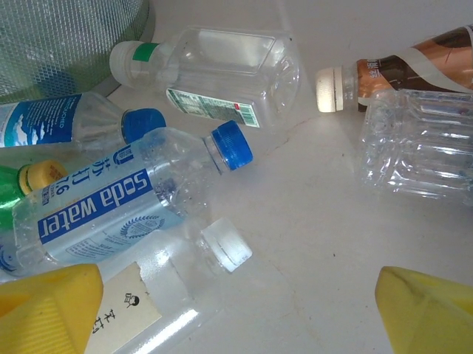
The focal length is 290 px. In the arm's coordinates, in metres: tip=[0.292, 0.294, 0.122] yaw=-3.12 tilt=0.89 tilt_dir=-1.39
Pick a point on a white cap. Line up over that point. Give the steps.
White cap: at (229, 246)
Where the gripper would land: (269, 291)
Offset right in the picture ≈ -0.019 m
Offset up in the picture ≈ 0.022 m
Picture right, in the arm's axes = (cos(yaw), sin(yaw)) = (cos(-3.12), sin(-3.12)) = (-1.000, -0.022)
Picture up, in the arm's axes = (-sin(yaw), cos(yaw)) = (0.022, -1.000)
Move = offset right × picture right + offset up × picture up = -0.019 × (-1.000, -0.022) + 0.022 × (0.022, -1.000) = (0.019, -0.022) m
Target = tip + move = (0.292, 0.294) + (0.019, -0.022) = (0.311, 0.272) m
Distance to move = √(0.019² + (-0.022)²) = 0.029 m
Lined up to begin with (within 0.02 m)? 0.029 ≥ 0.02, so no
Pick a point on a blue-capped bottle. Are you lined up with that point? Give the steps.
Blue-capped bottle: at (138, 191)
Where the gripper would land: (269, 291)
Offset right in the picture ≈ -0.072 m
Offset up in the picture ≈ 0.055 m
Picture right, in the arm's axes = (cos(yaw), sin(yaw)) = (cos(-3.12), sin(-3.12)) = (-1.000, -0.022)
Picture up, in the arm's axes = (-sin(yaw), cos(yaw)) = (0.022, -1.000)
Move = offset right × picture right + offset up × picture up = -0.072 × (-1.000, -0.022) + 0.055 × (0.022, -1.000) = (0.073, -0.053) m
Target = tip + move = (0.292, 0.294) + (0.073, -0.053) = (0.365, 0.241) m
Distance to move = √(0.073² + (-0.053)²) = 0.090 m
Lined up (within 0.02 m)? 0.090 ≥ 0.02, so no
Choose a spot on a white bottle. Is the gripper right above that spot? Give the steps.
White bottle: at (219, 74)
Where the gripper would land: (269, 291)
Offset right in the picture ≈ -0.024 m
Offset up in the picture ≈ 0.136 m
Picture right, in the arm's axes = (cos(yaw), sin(yaw)) = (cos(-3.12), sin(-3.12)) = (-1.000, -0.022)
Picture up, in the arm's axes = (-sin(yaw), cos(yaw)) = (0.022, -1.000)
Move = offset right × picture right + offset up × picture up = -0.024 × (-1.000, -0.022) + 0.136 × (0.022, -1.000) = (0.027, -0.135) m
Target = tip + move = (0.292, 0.294) + (0.027, -0.135) = (0.319, 0.159) m
Distance to move = √(0.027² + (-0.135)²) = 0.138 m
Lined up (within 0.02 m)? 0.138 ≥ 0.02, so no
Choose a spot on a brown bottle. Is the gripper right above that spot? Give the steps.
Brown bottle: at (437, 64)
Where the gripper would land: (269, 291)
Offset right in the picture ≈ 0.111 m
Offset up in the picture ≈ 0.126 m
Picture right, in the arm's axes = (cos(yaw), sin(yaw)) = (cos(-3.12), sin(-3.12)) = (-1.000, -0.022)
Picture up, in the arm's axes = (-sin(yaw), cos(yaw)) = (0.022, -1.000)
Move = offset right × picture right + offset up × picture up = 0.111 × (-1.000, -0.022) + 0.126 × (0.022, -1.000) = (-0.108, -0.128) m
Target = tip + move = (0.292, 0.294) + (-0.108, -0.128) = (0.184, 0.166) m
Distance to move = √((-0.108)² + (-0.128)²) = 0.167 m
Lined up (within 0.02 m)? 0.167 ≥ 0.02, so no
